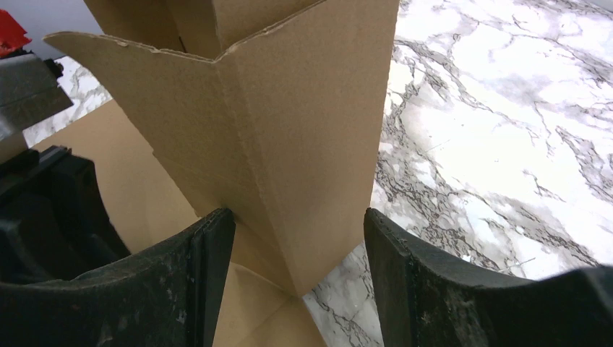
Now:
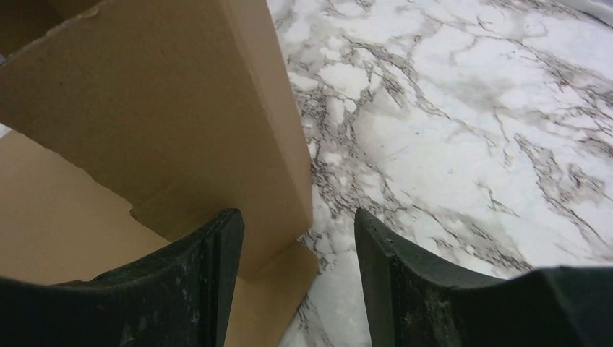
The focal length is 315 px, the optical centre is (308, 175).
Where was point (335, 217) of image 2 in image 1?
[391, 200]
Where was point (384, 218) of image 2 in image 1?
[437, 202]
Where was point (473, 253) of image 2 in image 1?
[523, 233]
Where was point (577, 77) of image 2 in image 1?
[612, 74]
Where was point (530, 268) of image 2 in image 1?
[577, 248]
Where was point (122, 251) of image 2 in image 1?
hidden
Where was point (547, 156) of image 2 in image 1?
[588, 147]
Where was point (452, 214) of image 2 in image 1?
[501, 198]
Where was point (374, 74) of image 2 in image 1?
[417, 69]
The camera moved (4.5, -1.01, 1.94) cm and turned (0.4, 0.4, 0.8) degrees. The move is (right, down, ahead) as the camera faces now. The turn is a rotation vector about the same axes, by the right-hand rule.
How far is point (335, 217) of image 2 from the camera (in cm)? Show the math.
Match in image 1: (391, 200)
Lens distortion: small
Without the rotation = (391, 200) rotated by (-0.4, -0.4, -0.8) degrees = (389, 201)
Parallax in x = 389 − 335 = 54 px
Pixels from centre = 389 − 308 = 81 px
Depth = (focal length × move right − pixels from centre × move ahead) / parallax = (315 × 4.5 − 81 × 1.94) / 54 = (1417.5 − 157.14) / 54 = 1260.36 / 54 = 23.3 cm
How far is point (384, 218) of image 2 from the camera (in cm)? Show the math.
Match in image 1: (437, 202)
Lens distortion: small
Without the rotation = (437, 202) rotated by (-0.4, -0.4, -0.8) degrees = (435, 202)
Parallax in x = 435 − 384 = 51 px
Pixels from centre = 435 − 308 = 127 px
Depth = (focal length × move right − pixels from centre × move ahead) / parallax = (315 × 4.5 − 127 × 1.94) / 51 = (1417.5 − 246.38) / 51 = 1171.12 / 51 = 23.0 cm
